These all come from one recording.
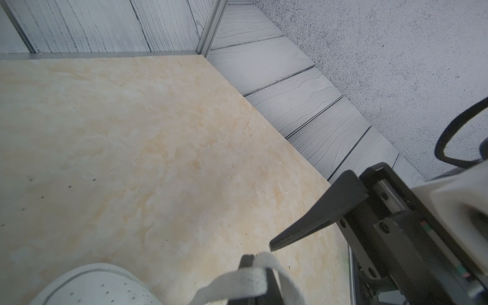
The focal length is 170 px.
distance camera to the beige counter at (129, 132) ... 11.6 inches
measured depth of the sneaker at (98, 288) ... 5.7 inches
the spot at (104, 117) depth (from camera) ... 11.3 inches
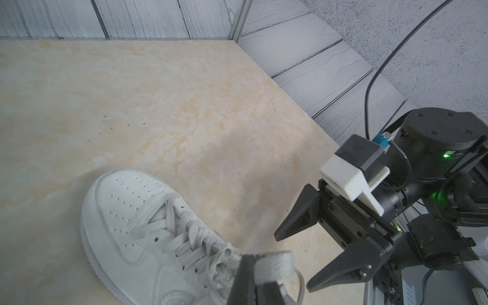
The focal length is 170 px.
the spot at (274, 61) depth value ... 25.9 inches
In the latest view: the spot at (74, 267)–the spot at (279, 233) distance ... 8.6 inches
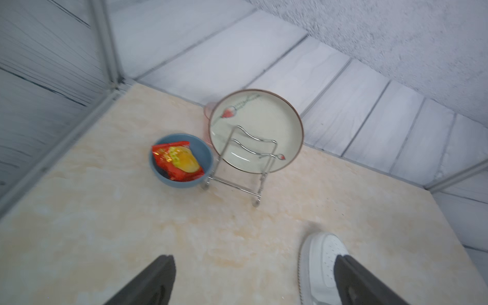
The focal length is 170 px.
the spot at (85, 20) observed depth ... 14.8 inches
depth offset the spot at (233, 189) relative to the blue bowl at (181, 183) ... 2.8 inches
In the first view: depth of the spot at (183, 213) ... 10.4 inches
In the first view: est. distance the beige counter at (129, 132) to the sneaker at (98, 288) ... 8.5 inches
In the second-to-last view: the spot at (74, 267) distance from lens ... 6.9 inches
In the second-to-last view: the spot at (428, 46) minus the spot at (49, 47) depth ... 6.0 inches
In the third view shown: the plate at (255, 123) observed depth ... 11.7 inches
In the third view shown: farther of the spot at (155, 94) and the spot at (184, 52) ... the spot at (155, 94)
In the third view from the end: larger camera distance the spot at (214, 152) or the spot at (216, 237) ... the spot at (214, 152)
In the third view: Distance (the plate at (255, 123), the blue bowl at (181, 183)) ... 6.5 inches
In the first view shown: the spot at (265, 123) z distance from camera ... 23.2 inches
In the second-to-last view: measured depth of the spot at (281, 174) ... 15.2 inches
